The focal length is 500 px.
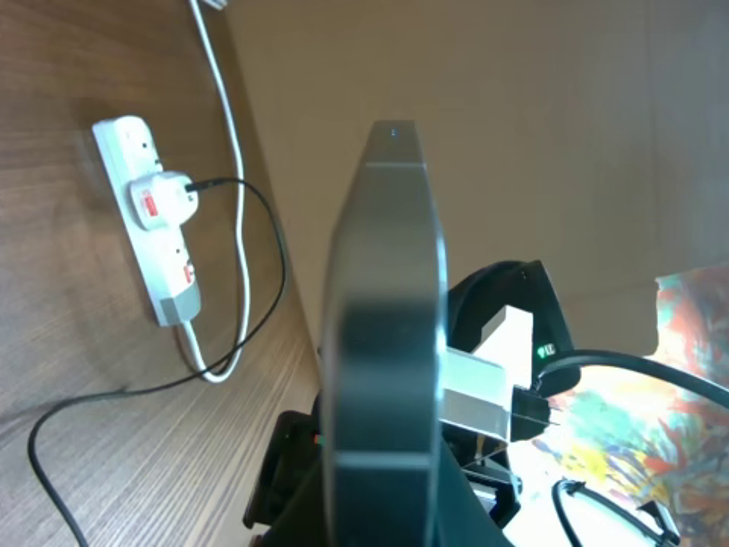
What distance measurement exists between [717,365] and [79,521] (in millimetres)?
2998

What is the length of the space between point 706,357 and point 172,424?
112.12 inches

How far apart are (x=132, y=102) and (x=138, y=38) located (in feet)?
0.279

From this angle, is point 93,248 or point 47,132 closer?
point 47,132

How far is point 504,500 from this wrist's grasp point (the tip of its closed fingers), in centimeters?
12.7

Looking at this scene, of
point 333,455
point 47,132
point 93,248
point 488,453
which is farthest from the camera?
point 93,248

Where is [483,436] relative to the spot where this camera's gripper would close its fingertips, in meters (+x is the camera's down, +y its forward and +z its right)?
(0.016, 0.053, 0.032)

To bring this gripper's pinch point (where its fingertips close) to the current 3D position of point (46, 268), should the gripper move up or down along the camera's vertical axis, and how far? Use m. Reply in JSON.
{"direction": "up", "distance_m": 0.038}

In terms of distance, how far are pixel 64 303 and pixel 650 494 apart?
342.3 centimetres

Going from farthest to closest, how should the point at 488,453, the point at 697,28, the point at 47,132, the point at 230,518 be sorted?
the point at 697,28, the point at 230,518, the point at 47,132, the point at 488,453

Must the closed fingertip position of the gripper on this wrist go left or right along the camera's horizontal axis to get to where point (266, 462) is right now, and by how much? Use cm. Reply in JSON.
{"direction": "left", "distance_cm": 4.2}

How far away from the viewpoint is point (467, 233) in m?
0.855

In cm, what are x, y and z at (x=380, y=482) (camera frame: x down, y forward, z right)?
(2.3, 5.5, 0.2)

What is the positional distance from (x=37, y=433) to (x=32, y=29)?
12.27 inches

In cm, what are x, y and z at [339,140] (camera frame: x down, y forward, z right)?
(-22.4, 83.5, -4.1)

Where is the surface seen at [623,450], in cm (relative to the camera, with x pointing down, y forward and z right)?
(104.5, 280.2, 153.0)

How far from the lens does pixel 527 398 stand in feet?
0.491

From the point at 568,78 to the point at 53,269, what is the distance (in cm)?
73.8

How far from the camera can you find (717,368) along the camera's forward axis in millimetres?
2504

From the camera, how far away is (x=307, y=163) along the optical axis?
2.813 ft

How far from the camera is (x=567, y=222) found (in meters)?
0.831

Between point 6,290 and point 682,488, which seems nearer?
point 6,290

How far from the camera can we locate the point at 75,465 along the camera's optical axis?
1.244 feet

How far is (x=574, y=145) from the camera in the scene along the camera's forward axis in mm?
788

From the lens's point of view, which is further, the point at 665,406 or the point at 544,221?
the point at 665,406

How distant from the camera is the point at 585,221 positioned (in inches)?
32.56

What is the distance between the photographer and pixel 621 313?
882mm
